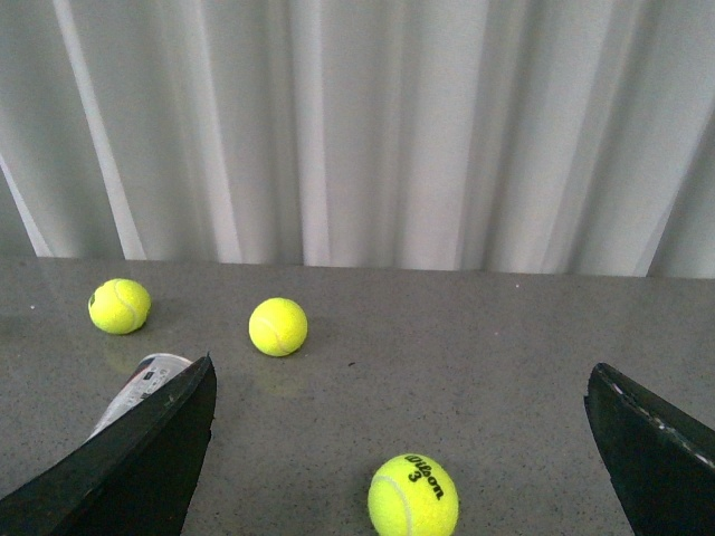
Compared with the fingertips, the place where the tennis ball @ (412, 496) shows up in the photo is lower.
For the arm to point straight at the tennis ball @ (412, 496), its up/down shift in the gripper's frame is 224 mm down.
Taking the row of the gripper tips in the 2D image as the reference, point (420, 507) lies below it.
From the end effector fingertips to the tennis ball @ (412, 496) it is 254 mm.
